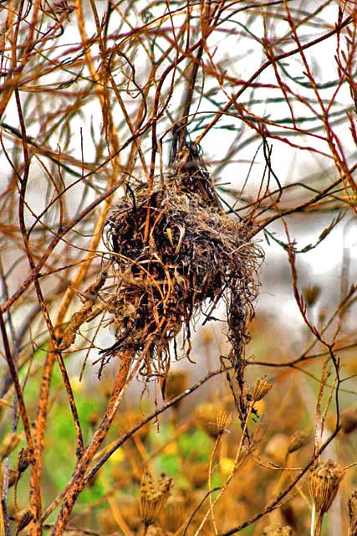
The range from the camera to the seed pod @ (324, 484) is 74.1 cm.
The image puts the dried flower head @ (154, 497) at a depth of 80.0 cm.
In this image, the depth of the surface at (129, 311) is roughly 74.9 cm.
